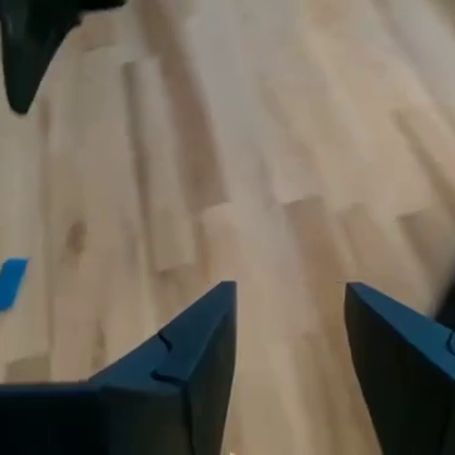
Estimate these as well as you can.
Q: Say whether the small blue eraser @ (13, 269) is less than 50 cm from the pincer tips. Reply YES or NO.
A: YES
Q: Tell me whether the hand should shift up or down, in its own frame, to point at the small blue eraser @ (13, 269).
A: down
